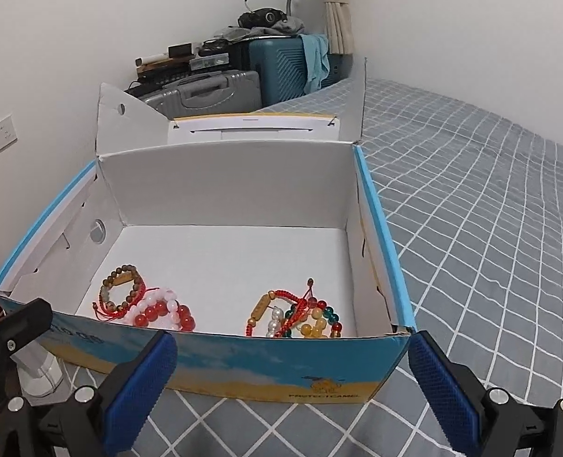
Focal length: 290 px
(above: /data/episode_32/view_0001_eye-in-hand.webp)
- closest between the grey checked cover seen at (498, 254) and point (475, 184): The grey checked cover seen at (498, 254)
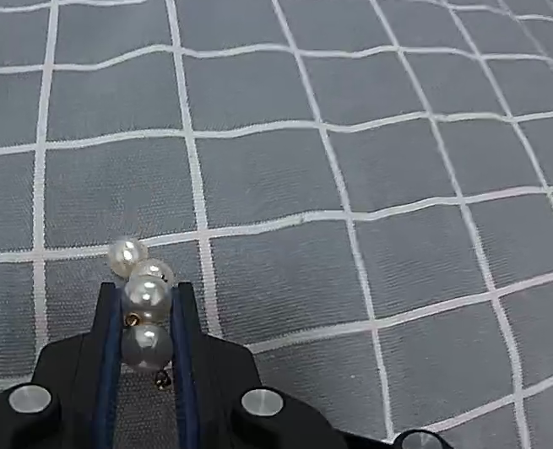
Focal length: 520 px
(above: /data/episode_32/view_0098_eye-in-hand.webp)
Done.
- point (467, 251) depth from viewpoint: 17.9 centimetres
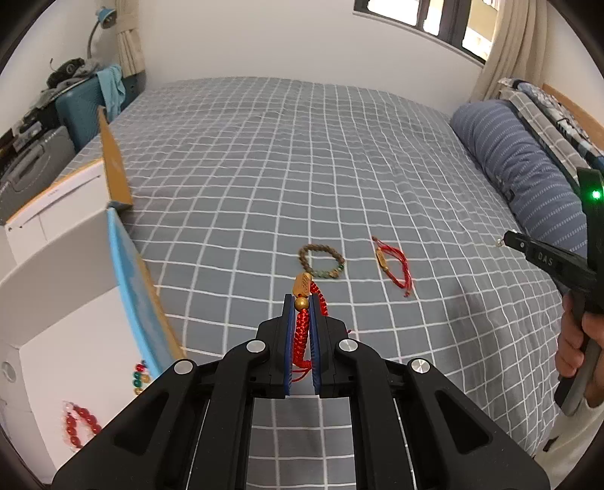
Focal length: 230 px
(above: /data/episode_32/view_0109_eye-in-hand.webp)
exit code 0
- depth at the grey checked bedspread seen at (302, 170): 47.4 centimetres
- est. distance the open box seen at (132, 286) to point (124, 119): 90.0 centimetres
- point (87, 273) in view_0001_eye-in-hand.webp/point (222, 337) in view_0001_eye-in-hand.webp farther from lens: Point (87, 273) in view_0001_eye-in-hand.webp
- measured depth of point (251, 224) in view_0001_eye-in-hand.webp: 38.1 centimetres
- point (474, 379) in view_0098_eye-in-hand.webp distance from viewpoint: 16.0 centimetres
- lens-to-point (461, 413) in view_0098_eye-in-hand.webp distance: 15.5 centimetres
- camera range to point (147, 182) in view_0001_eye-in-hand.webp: 34.8 centimetres
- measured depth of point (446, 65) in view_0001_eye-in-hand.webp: 87.1 centimetres
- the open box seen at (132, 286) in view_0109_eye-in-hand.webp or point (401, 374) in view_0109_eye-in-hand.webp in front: Point (401, 374) in view_0109_eye-in-hand.webp
